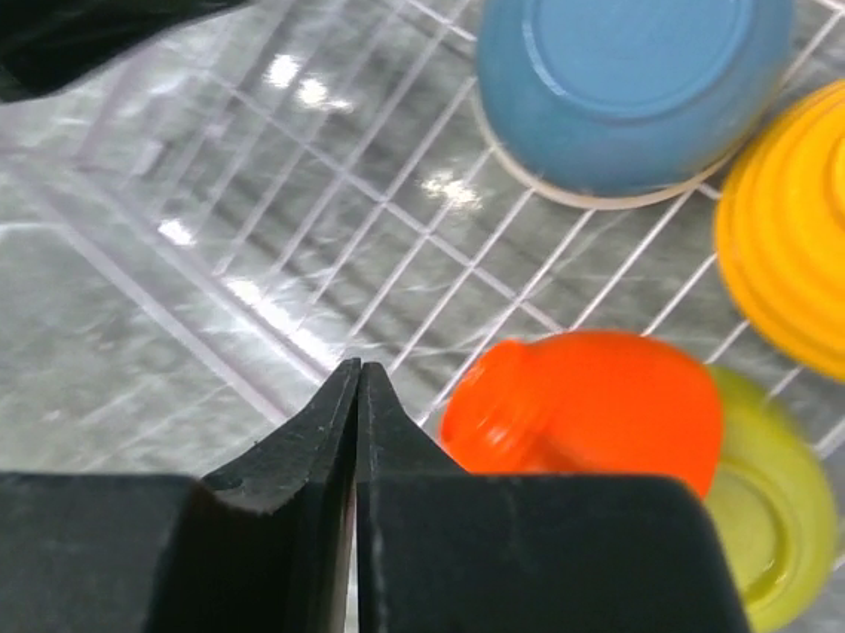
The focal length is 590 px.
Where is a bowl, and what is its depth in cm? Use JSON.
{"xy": [628, 63], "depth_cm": 19.7}
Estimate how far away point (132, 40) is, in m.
0.18
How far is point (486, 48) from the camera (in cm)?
22.7
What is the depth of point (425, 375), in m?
0.33
